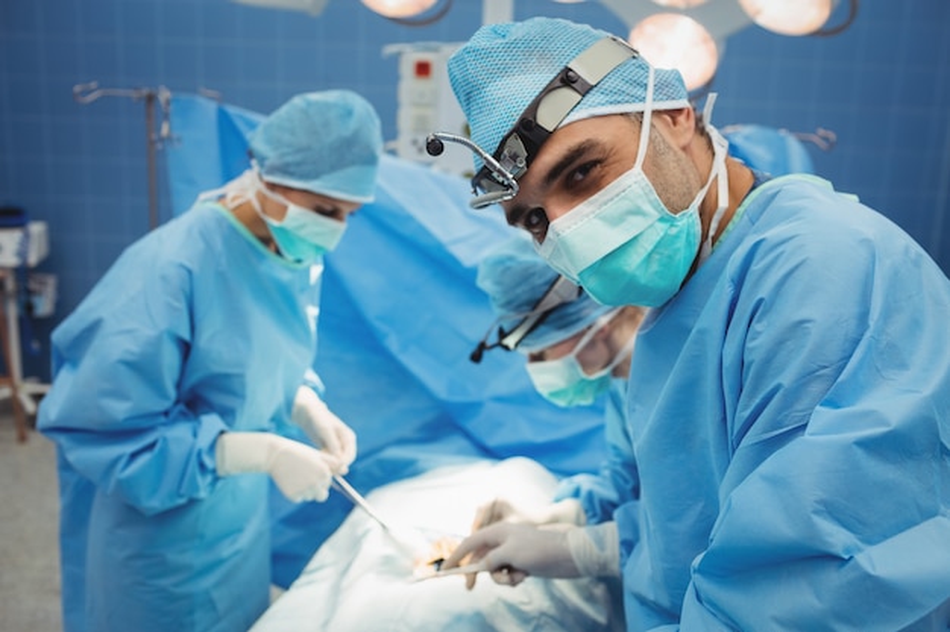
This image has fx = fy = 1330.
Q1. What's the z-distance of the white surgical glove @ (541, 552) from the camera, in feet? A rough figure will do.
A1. 5

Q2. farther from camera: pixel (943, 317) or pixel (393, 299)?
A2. pixel (393, 299)

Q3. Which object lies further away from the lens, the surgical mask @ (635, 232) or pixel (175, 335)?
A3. pixel (175, 335)

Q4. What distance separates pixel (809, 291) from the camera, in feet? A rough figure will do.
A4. 4

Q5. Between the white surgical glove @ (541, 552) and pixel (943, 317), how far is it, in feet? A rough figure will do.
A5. 2

